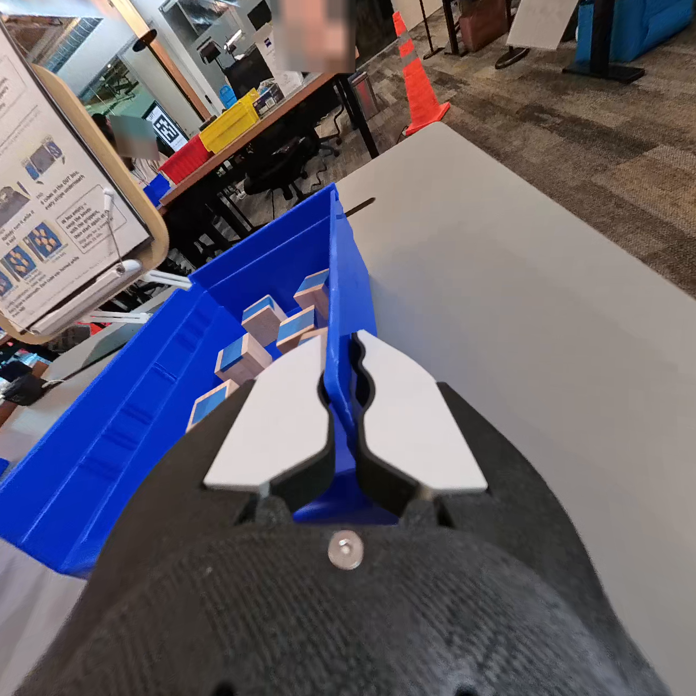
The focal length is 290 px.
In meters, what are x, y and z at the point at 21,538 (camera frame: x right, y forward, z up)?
(-0.176, 0.158, -0.103)

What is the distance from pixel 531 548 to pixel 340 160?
3.63 m

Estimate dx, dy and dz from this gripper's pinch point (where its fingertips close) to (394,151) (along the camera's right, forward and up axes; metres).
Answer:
(0.086, 0.394, 0.356)

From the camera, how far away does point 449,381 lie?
0.22 meters

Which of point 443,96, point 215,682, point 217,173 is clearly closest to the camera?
point 215,682

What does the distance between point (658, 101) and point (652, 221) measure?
81.5cm

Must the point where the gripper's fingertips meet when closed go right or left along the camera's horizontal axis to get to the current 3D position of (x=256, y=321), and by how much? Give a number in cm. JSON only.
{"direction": "left", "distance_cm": 9.8}

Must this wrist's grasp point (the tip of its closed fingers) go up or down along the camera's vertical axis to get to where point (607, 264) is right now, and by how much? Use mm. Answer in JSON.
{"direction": "up", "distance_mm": 54}

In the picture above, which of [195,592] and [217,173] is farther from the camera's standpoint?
[217,173]

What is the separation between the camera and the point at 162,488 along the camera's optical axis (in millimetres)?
63

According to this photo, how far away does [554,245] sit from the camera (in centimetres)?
24.4

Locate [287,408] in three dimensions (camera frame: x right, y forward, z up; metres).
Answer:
(-0.018, 0.085, -0.018)

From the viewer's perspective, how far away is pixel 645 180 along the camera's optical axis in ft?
3.53

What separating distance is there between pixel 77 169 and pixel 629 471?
570mm

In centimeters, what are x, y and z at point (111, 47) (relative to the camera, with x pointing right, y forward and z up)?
(-380.1, 468.5, 481.8)

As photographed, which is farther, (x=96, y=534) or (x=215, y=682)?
(x=96, y=534)

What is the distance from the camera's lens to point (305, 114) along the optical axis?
146.5 cm

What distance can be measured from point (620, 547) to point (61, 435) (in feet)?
1.04

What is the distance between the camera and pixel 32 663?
25.6cm

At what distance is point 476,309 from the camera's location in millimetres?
245

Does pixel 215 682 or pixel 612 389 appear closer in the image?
pixel 215 682

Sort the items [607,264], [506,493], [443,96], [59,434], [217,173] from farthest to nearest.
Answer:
[443,96] > [217,173] > [607,264] > [59,434] > [506,493]

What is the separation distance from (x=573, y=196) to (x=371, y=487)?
5.261 feet

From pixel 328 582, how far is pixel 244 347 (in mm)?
245

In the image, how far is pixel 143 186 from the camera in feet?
7.01

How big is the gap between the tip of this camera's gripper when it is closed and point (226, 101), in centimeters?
628.6

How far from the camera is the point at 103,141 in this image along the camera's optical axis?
0.34 meters
